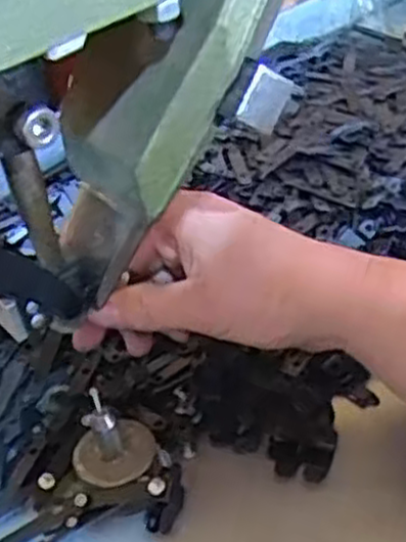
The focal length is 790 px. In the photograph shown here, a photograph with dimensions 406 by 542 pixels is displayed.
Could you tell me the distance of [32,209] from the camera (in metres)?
0.288

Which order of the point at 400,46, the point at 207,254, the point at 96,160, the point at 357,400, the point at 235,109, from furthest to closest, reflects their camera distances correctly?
1. the point at 400,46
2. the point at 357,400
3. the point at 207,254
4. the point at 96,160
5. the point at 235,109

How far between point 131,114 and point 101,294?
0.236 ft

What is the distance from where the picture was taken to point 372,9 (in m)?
0.717

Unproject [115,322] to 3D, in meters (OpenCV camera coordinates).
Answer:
(-0.041, 0.024, 0.371)

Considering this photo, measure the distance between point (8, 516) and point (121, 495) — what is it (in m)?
0.057

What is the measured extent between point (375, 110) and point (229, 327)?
11.63 inches

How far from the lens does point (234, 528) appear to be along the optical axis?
14.29 inches

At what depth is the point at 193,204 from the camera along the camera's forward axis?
0.356m

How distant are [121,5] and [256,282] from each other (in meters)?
0.145

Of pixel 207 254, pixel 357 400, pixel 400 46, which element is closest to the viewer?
pixel 207 254

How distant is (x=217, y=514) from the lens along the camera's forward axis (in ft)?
1.211

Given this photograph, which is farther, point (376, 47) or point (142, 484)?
point (376, 47)

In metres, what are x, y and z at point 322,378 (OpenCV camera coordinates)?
(0.063, 0.057, 0.417)

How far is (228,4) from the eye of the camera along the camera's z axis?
0.823 feet

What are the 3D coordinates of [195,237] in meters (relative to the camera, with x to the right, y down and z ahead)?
(-0.003, -0.014, 0.350)

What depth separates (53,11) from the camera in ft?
0.704

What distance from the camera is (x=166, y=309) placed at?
0.360 metres

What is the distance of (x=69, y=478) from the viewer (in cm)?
38.4

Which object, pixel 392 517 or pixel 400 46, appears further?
pixel 400 46

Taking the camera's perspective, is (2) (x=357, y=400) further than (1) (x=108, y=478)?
Yes

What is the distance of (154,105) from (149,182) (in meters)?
0.026

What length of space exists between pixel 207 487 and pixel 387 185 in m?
0.224
